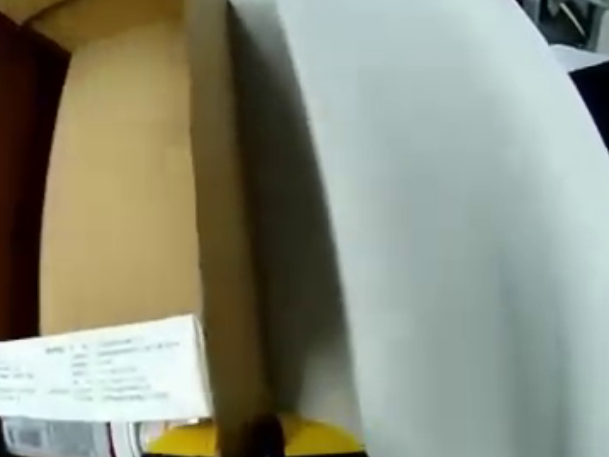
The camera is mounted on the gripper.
Operator: What's the range from the camera to the spot at (94, 36)?
[A] 0.10 meters [B] 0.21 meters
Robot: [B] 0.21 meters
Operator: What's the as-the-crow-flies distance from the spot at (259, 119) to the spot at (135, 160)?
[A] 0.05 meters [B] 0.07 meters
Robot: [B] 0.07 meters
Operator: Which of these is closer to the viewer: the spot at (526, 367) or the spot at (135, 160)?
[A] the spot at (526, 367) [B] the spot at (135, 160)
Robot: [A] the spot at (526, 367)
Operator: How far does the spot at (536, 116) lie from the point of view of this shot?
[A] 0.32 meters [B] 0.18 meters [C] 0.11 meters [D] 0.06 meters
Robot: [B] 0.18 meters
Operator: How far is it from the spot at (526, 367) over to the spot at (307, 347)?
[A] 0.02 meters [B] 0.06 meters [C] 0.04 meters [D] 0.11 meters
Robot: [D] 0.11 meters
